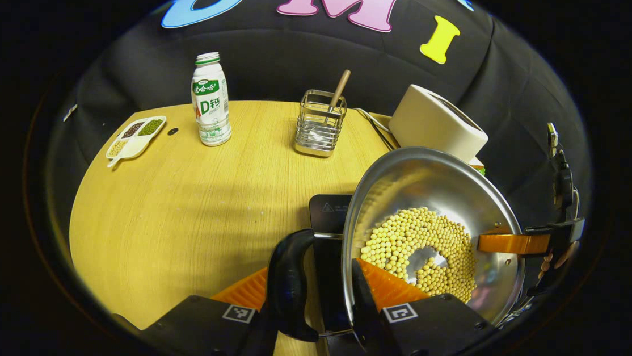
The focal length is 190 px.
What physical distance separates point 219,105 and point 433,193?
373 millimetres

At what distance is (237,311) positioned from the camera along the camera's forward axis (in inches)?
2.30

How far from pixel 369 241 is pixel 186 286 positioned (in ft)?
0.750

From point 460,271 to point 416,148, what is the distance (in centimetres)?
20.4

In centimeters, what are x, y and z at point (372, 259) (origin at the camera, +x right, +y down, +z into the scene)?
(5.9, 9.6, 16.6)

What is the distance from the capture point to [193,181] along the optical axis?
9.74 inches

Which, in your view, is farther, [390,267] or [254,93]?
[254,93]

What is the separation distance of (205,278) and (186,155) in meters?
0.255

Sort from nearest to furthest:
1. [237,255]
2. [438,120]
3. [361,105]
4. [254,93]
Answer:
[237,255] < [438,120] < [254,93] < [361,105]

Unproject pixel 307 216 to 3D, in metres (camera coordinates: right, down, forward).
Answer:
(-0.011, 0.059, 0.244)

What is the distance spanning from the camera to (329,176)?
0.307m

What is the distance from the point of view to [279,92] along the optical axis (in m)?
0.509

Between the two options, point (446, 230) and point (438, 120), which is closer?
point (446, 230)

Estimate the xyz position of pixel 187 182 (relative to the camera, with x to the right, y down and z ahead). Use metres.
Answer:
(-0.210, 0.006, 0.243)

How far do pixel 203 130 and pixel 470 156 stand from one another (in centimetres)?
51.8

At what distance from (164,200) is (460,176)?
44.7 cm

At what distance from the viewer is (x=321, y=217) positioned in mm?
191

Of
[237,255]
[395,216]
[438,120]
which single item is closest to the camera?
[237,255]

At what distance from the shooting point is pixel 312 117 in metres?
0.302

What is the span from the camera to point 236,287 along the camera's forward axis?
0.087 meters

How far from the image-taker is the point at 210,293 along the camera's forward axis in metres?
0.139

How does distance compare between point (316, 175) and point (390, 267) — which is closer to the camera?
point (390, 267)

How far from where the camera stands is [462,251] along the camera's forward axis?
0.178m
